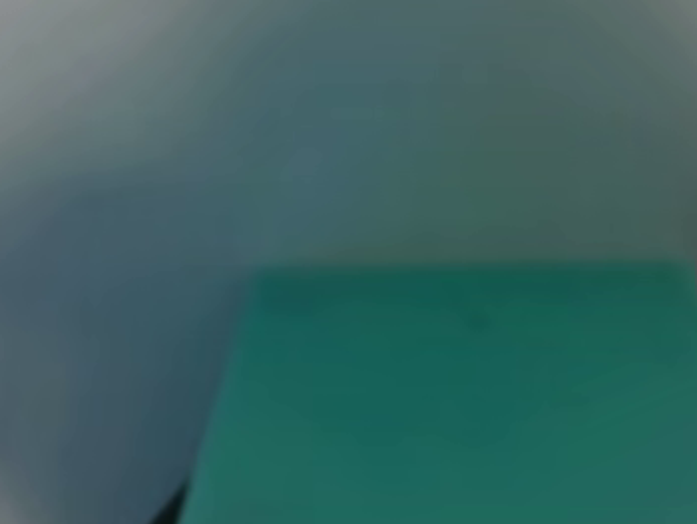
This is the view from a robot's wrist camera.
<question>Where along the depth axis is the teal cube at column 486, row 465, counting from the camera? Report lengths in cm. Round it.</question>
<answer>Roughly 8cm</answer>
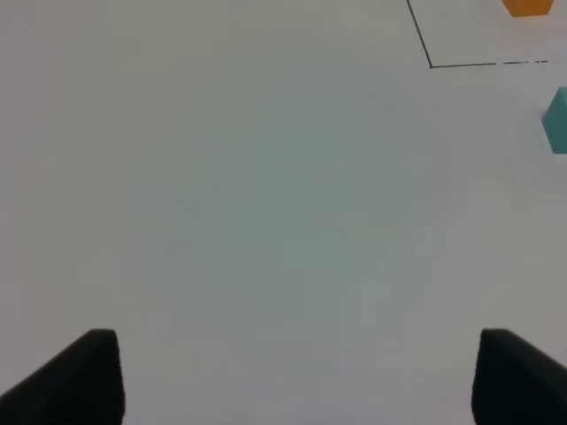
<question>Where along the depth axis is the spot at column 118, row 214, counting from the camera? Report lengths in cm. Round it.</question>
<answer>Roughly 42cm</answer>
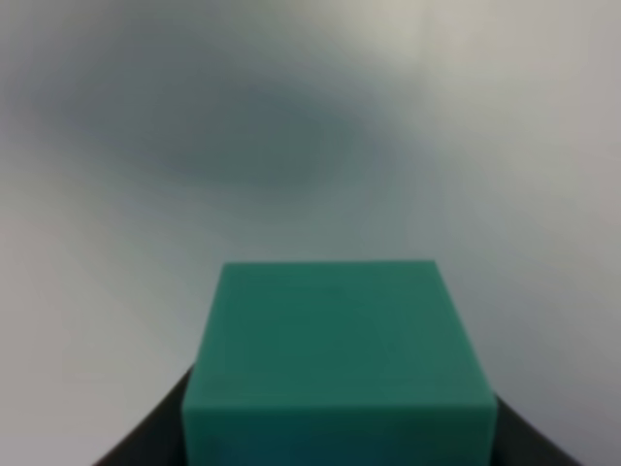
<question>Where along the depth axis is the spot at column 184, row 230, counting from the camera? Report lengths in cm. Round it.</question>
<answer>Roughly 18cm</answer>
